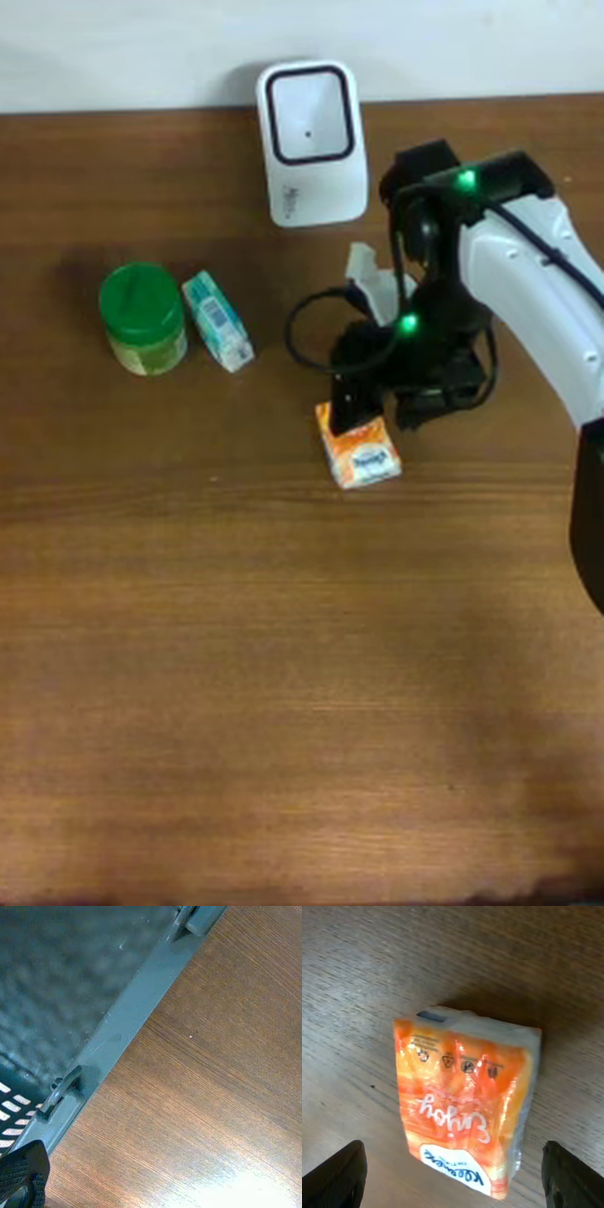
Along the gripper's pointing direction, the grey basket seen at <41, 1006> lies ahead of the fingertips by 11.1 inches.
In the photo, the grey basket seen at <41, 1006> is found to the left of the gripper.
